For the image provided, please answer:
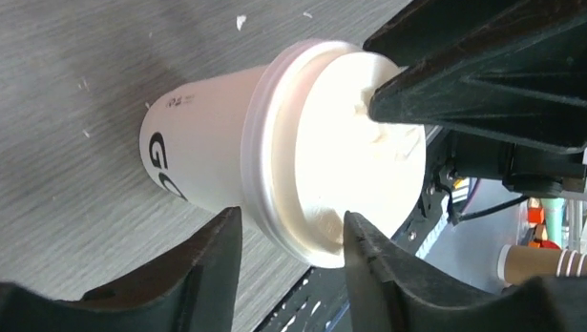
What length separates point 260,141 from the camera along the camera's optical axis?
0.439 ft

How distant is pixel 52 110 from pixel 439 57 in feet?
0.54

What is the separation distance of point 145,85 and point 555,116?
0.621 ft

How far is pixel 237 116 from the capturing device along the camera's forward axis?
0.15m

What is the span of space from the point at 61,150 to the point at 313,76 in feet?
0.42

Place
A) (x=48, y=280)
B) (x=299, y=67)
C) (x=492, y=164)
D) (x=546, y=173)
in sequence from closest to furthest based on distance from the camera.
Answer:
(x=299, y=67), (x=48, y=280), (x=546, y=173), (x=492, y=164)

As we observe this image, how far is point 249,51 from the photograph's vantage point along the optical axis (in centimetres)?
26.6

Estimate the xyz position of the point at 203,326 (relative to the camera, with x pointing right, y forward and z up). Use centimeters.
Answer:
(-1.8, 8.4, -3.3)

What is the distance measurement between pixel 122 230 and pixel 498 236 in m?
0.66

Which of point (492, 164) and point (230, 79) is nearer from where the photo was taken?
point (230, 79)

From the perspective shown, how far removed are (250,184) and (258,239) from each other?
15.7 centimetres

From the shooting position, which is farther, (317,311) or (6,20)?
(317,311)

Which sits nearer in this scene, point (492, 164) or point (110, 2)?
point (110, 2)

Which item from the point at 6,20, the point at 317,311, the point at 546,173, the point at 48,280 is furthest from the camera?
the point at 546,173

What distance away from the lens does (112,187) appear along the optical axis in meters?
0.21

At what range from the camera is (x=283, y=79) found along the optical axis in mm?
135

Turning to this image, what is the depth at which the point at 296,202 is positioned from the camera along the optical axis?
0.440 ft

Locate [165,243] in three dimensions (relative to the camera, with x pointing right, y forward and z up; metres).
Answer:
(-0.073, 0.234, -0.044)

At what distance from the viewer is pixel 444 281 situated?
8.0cm

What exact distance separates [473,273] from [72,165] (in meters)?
0.60

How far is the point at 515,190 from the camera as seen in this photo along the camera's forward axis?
432 mm

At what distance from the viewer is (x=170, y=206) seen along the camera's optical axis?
0.23m

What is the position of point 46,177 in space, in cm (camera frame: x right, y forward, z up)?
(-11.2, 18.6, -0.5)
